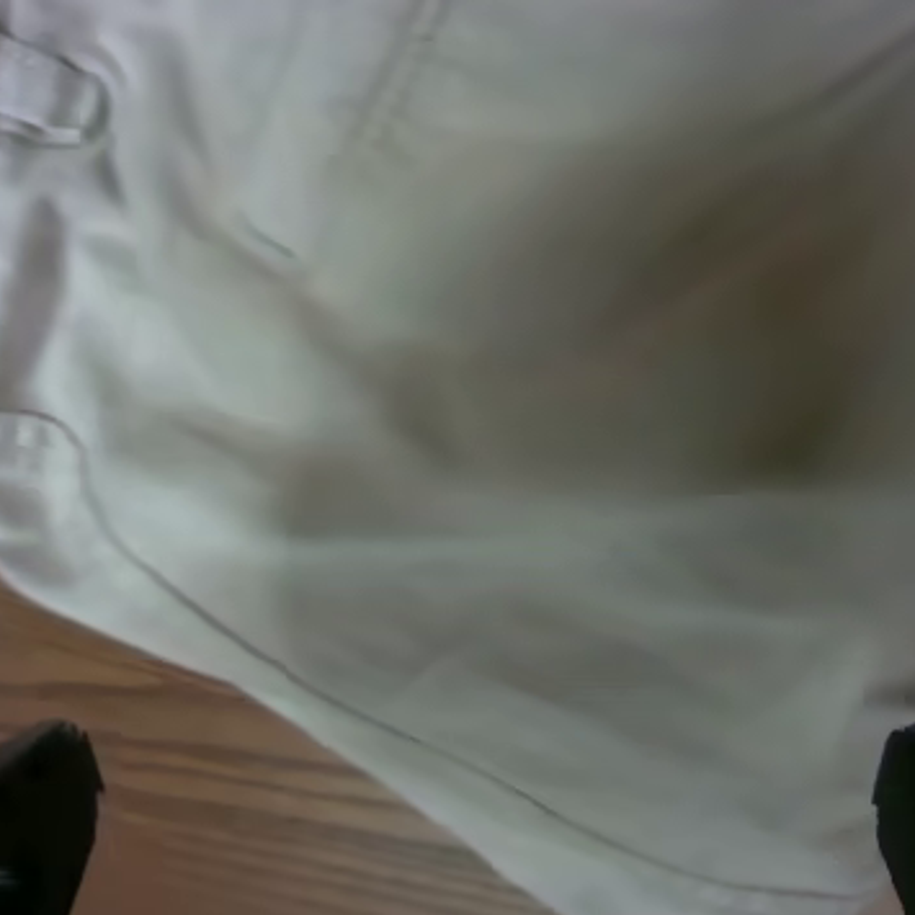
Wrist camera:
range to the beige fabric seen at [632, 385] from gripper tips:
11.2 centimeters.
